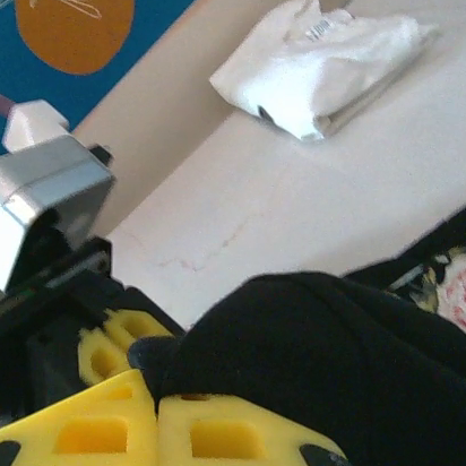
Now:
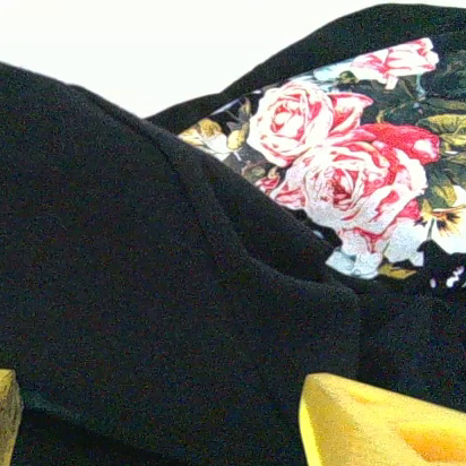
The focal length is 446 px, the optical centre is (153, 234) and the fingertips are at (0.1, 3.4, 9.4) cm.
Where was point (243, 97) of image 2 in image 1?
[425, 265]
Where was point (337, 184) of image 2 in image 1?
out of view
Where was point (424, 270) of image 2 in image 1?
out of view
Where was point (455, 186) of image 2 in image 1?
out of view
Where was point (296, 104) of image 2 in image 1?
out of view
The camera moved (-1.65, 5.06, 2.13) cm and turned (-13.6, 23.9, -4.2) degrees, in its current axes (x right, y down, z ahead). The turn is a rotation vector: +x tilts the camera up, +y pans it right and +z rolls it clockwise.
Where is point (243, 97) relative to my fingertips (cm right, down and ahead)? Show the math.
In image 1: (425, 265)
Lens distortion: small
Without the rotation = (425, 265) rotated by (13.6, -23.9, 4.2) degrees = (213, 171)
Shift in y = 171 - 97 = 74 px
Pixels from centre = 171 - 234 = -63 px
Depth = (focal length * move down - pixels from centre * move ahead) / shift = (446 * 5.06 - (-63) * 2.13) / 74 = (2256.76 - (-134.19)) / 74 = 2390.95 / 74 = 32.3 cm
Right of the camera = (x - centre x) * depth / focal length = (243 - 153) * 32.3 / 446 = 6.5 cm
Down from the camera = (y - centre y) * depth / focal length = (97 - 234) * 32.3 / 446 = -9.9 cm
Offset = (right, down, depth) - fingertips = (6.5, -9.9, 32.3) - (0.1, 3.4, 9.4) = (6.4, -13.3, 22.9) cm
Would closing now pinch that exact spot? no
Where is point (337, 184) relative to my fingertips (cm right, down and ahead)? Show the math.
In image 1: out of view, so can't triangulate
Depth by eye: about 25.5 cm
Right of the camera = (x - centre x) * depth / focal length = (337 - 153) * 25.5 / 446 = 10.5 cm
Down from the camera = (y - centre y) * depth / focal length = (184 - 234) * 25.5 / 446 = -2.9 cm
Offset = (right, down, depth) - fingertips = (10.5, -2.9, 25.5) - (0.1, 3.4, 9.4) = (10.4, -6.3, 16.1) cm
Would closing now pinch that exact spot? no
